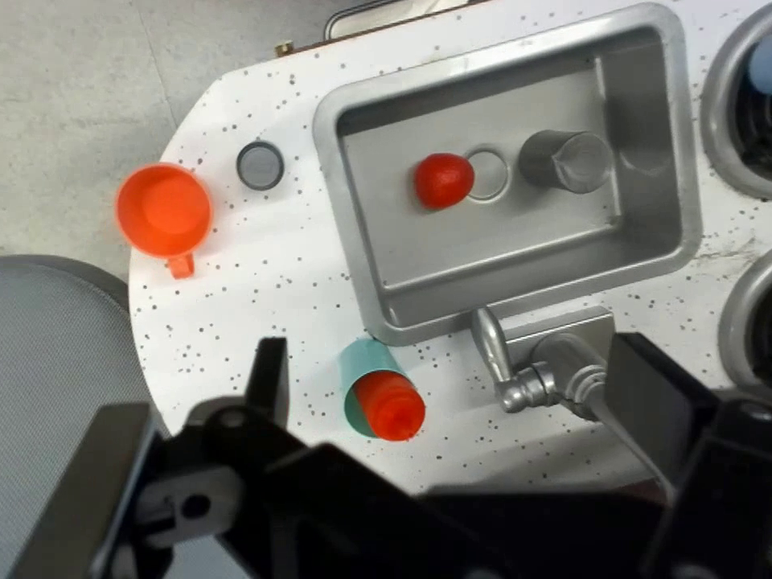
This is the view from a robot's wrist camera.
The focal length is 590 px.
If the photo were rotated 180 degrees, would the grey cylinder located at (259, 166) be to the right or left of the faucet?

Right.

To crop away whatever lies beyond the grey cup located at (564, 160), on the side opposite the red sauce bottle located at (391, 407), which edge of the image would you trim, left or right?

Right.

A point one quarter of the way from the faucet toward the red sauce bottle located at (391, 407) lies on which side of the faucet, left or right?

Left.

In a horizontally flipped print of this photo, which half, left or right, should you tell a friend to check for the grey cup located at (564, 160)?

Left.

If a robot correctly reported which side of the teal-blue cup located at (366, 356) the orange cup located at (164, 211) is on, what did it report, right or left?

Left.

